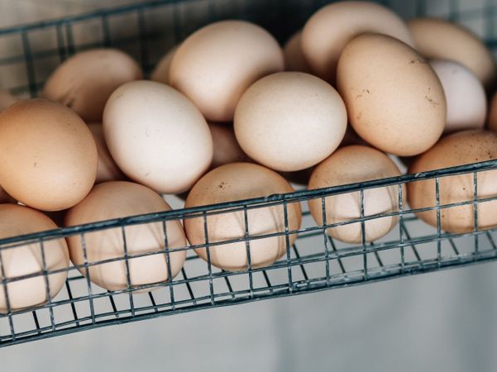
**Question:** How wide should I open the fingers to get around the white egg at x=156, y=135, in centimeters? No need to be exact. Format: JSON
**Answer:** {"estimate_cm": 4}

